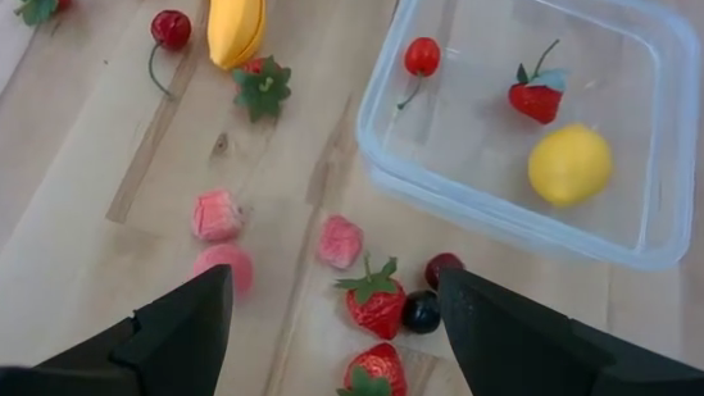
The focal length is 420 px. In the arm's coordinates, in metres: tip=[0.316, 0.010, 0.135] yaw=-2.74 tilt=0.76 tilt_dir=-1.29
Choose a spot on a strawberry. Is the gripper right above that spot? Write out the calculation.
Strawberry: at (537, 98)
Spot straight below the gripper: (293, 338)
Offset right in the picture ≈ 0.159 m
Offset up in the picture ≈ 0.150 m
Picture right, in the arm's axes = (cos(yaw), sin(yaw)) = (cos(-2.74), sin(-2.74)) = (-0.920, -0.391)
Picture up, in the arm's axes = (-sin(yaw), cos(yaw)) = (0.391, -0.920)
Move = offset right * picture right + offset up * picture up = 0.159 * (-0.920, -0.391) + 0.150 * (0.391, -0.920) = (-0.088, -0.200) m
Target = tip + move = (0.316, 0.010) + (-0.088, -0.200) = (0.228, -0.190) m
Distance to move = sqrt((-0.088)^2 + (-0.200)^2) = 0.219 m
Lined up (within 0.02 m)? 0.219 >= 0.02, so no
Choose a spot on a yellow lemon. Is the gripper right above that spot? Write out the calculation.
Yellow lemon: at (569, 164)
Spot straight below the gripper: (293, 338)
Offset right in the picture ≈ 0.155 m
Offset up in the picture ≈ 0.092 m
Picture right, in the arm's axes = (cos(yaw), sin(yaw)) = (cos(-2.74), sin(-2.74)) = (-0.920, -0.391)
Picture up, in the arm's axes = (-sin(yaw), cos(yaw)) = (0.391, -0.920)
Move = offset right * picture right + offset up * picture up = 0.155 * (-0.920, -0.391) + 0.092 * (0.391, -0.920) = (-0.107, -0.145) m
Target = tip + move = (0.316, 0.010) + (-0.107, -0.145) = (0.209, -0.135) m
Distance to move = sqrt((-0.107)^2 + (-0.145)^2) = 0.180 m
Lined up (within 0.02 m)? 0.180 >= 0.02, so no
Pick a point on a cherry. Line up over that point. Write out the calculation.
Cherry: at (421, 57)
Spot straight below the gripper: (293, 338)
Offset right in the picture ≈ 0.081 m
Offset up in the picture ≈ 0.175 m
Picture right, in the arm's axes = (cos(yaw), sin(yaw)) = (cos(-2.74), sin(-2.74)) = (-0.920, -0.391)
Picture up, in the arm's axes = (-sin(yaw), cos(yaw)) = (0.391, -0.920)
Move = offset right * picture right + offset up * picture up = 0.081 * (-0.920, -0.391) + 0.175 * (0.391, -0.920) = (-0.006, -0.193) m
Target = tip + move = (0.316, 0.010) + (-0.006, -0.193) = (0.310, -0.183) m
Distance to move = sqrt((-0.006)^2 + (-0.193)^2) = 0.193 m
Lined up before moving (within 0.02 m)? 0.193 >= 0.02, so no
